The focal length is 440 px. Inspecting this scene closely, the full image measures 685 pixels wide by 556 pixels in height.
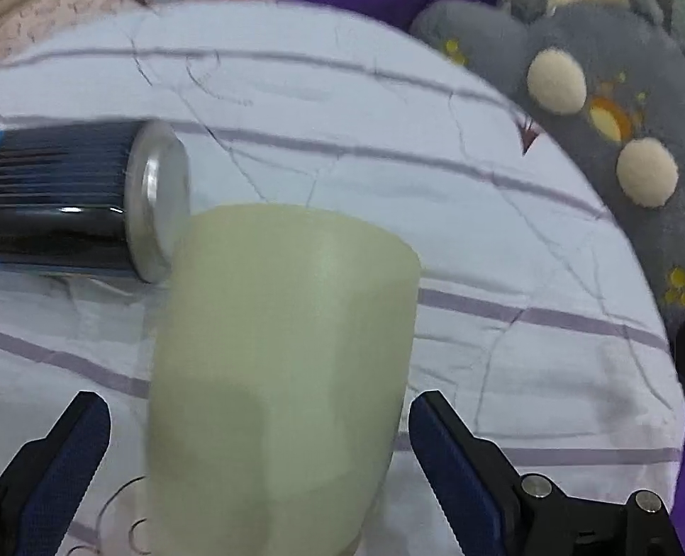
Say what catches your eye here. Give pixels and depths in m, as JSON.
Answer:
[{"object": "blue can", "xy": [47, 199], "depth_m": 0.120}, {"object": "pale blue quilt", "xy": [337, 153], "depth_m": 0.202}, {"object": "striped quilt", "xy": [515, 252], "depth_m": 0.191}, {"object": "green cup", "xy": [281, 408], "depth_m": 0.095}]

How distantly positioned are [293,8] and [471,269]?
202mm

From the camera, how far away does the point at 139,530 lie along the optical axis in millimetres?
131

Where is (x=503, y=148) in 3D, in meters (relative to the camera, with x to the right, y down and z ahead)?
(0.088, -0.067, 0.215)

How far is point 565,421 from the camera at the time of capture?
162 millimetres

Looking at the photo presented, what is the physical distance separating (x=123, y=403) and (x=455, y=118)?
211 mm

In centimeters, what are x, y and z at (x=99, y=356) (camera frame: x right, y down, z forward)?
(-9.7, 3.3, 15.5)

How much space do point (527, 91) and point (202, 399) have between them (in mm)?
637

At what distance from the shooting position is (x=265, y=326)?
9.8 cm

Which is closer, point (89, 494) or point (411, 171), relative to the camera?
point (89, 494)

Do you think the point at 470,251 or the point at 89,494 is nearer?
the point at 89,494

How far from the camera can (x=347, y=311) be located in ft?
0.340

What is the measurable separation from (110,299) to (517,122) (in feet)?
0.753

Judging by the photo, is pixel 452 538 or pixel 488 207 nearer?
pixel 452 538

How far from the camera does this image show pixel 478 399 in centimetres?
16.4

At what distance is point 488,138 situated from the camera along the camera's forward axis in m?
0.216

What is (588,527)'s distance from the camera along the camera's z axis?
6.5 cm

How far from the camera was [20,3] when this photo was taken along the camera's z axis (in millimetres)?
1079
